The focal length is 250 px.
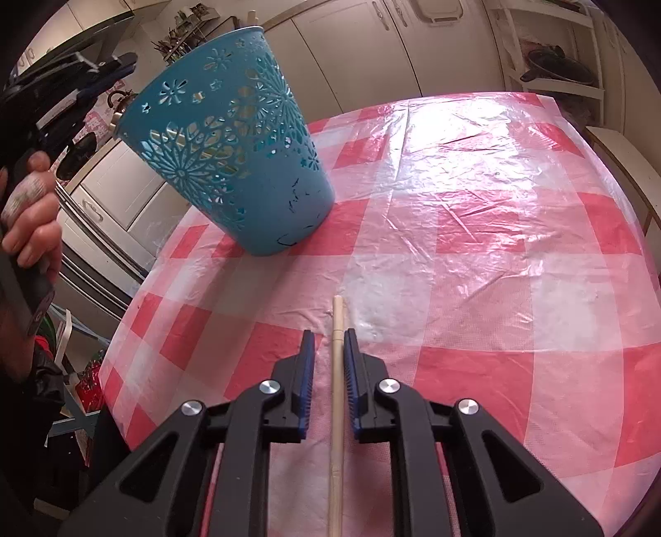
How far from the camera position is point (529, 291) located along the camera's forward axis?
0.319 feet

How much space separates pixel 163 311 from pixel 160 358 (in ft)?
0.204

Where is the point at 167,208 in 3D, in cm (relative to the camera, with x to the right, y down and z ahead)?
(-79.7, -33.4, 102.5)

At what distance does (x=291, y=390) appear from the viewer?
0.259ft

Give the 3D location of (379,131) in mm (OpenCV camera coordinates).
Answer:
(57, -169, 258)

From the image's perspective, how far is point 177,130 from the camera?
10.6 centimetres

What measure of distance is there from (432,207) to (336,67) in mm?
1049

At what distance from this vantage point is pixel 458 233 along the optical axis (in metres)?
0.138

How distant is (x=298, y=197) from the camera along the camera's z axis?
17.5 centimetres

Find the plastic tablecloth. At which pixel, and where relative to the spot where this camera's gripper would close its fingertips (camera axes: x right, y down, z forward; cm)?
(475, 198), offset (9.7, -8.9, 1.7)

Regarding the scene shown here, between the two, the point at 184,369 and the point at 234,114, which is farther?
the point at 184,369

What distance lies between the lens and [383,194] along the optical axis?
0.189 metres

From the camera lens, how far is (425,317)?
119 mm

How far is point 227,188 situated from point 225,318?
98 mm

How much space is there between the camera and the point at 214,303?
0.201 meters

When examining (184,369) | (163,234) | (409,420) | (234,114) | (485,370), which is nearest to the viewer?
(409,420)

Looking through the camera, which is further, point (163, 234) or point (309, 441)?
point (163, 234)

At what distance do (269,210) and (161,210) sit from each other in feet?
3.802
